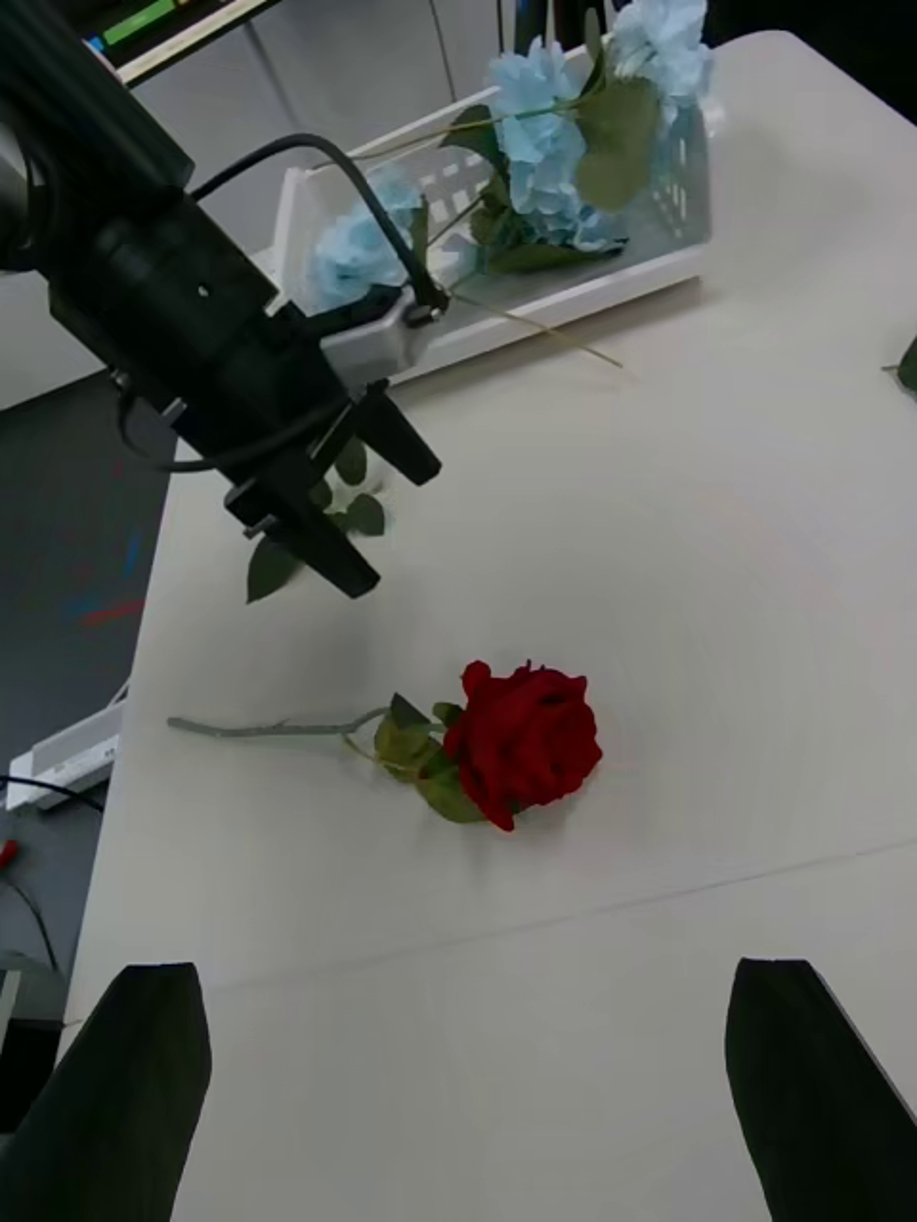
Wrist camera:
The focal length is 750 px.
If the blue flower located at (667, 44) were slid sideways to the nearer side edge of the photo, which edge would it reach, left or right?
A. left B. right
B
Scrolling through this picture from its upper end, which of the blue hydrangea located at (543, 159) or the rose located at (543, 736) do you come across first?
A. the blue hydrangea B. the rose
A
